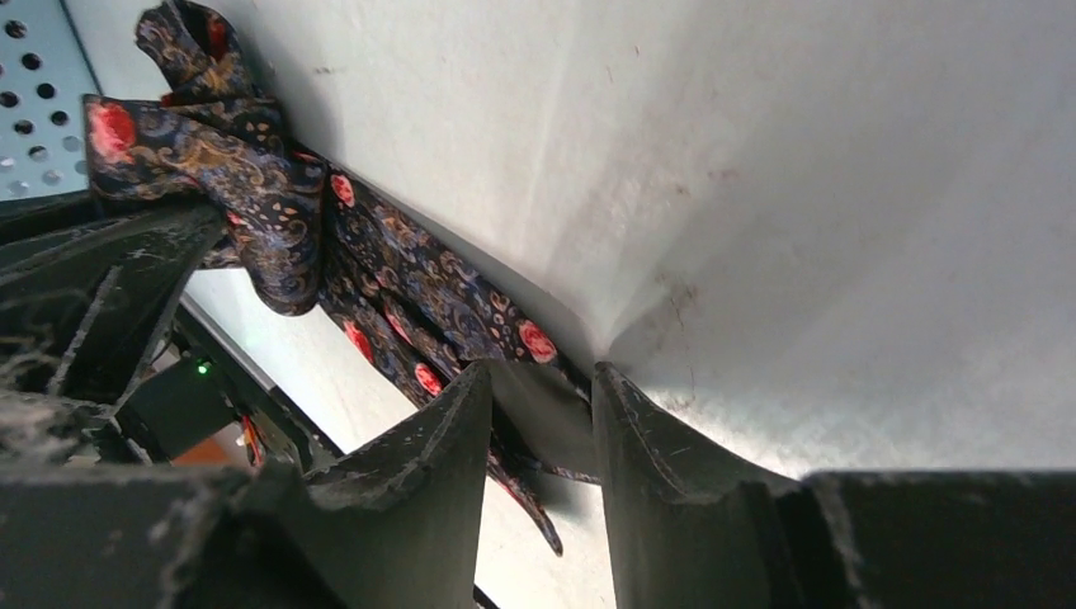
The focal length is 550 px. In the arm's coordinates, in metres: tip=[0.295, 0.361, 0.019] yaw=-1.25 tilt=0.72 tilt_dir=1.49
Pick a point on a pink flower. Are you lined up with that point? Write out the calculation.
Pink flower: pixel (539, 345)
Where the gripper would land, going straight down: (553, 359)
Error right in the picture ≈ -0.004 m
Error up in the picture ≈ 0.003 m
Picture right, in the arm's axes = (cos(yaw), sin(yaw)) = (cos(-1.25), sin(-1.25)) = (0.315, -0.949)
Picture up, in the arm's axes = (-sin(yaw), cos(yaw)) = (0.949, 0.315)
Move = error right × picture right + error up × picture up = -0.004 × (0.315, -0.949) + 0.003 × (0.949, 0.315) = (0.002, 0.005) m
Target = tip + move = (0.295, 0.361) + (0.002, 0.005) = (0.297, 0.366) m
Length of the move = √(0.002² + 0.005²) = 0.005 m
Lined up (within 0.02 m)? 0.005 < 0.02, so yes
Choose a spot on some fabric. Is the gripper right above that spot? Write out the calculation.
Fabric: pixel (330, 248)
Where the gripper would land, going straight down: (553, 359)
Error right in the picture ≈ -0.102 m
Error up in the picture ≈ 0.002 m
Picture right, in the arm's axes = (cos(yaw), sin(yaw)) = (cos(-1.25), sin(-1.25)) = (0.315, -0.949)
Picture up, in the arm's axes = (-sin(yaw), cos(yaw)) = (0.949, 0.315)
Move = error right × picture right + error up × picture up = -0.102 × (0.315, -0.949) + 0.002 × (0.949, 0.315) = (-0.030, 0.097) m
Target = tip + move = (0.295, 0.361) + (-0.030, 0.097) = (0.265, 0.458) m
Length of the move = √((-0.030)² + 0.097²) = 0.102 m
Lined up (within 0.02 m)? 0.102 ≥ 0.02, so no
